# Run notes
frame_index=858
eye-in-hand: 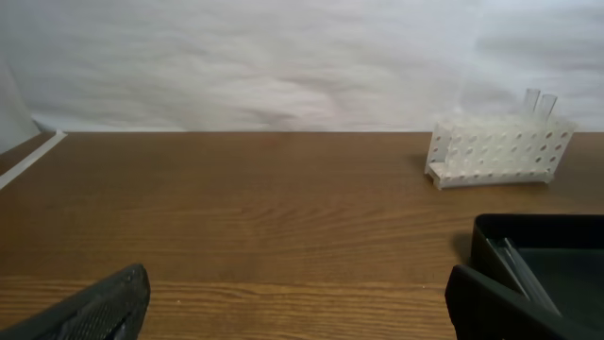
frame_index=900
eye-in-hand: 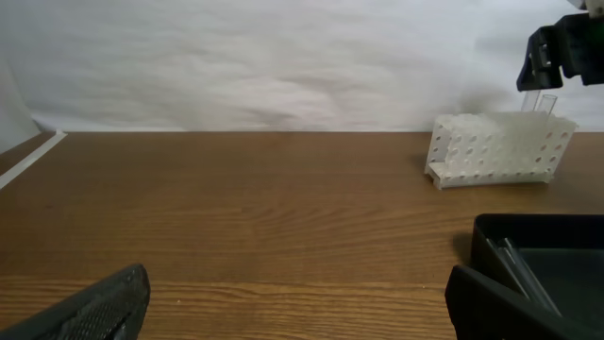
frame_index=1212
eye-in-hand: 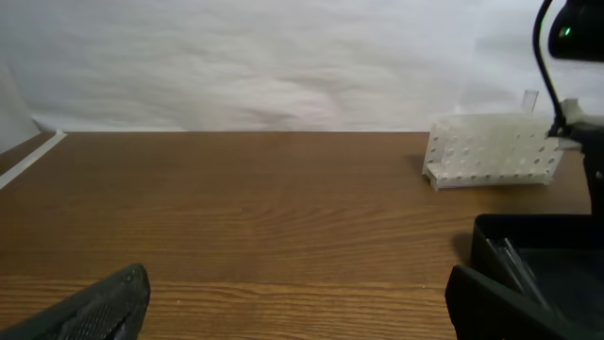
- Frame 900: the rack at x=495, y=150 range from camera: 42 centimeters
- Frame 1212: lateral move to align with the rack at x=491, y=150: 25 centimeters right
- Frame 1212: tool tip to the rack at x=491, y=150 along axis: 34 centimeters
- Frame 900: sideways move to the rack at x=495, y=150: 26 centimeters right
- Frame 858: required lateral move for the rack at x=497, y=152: right
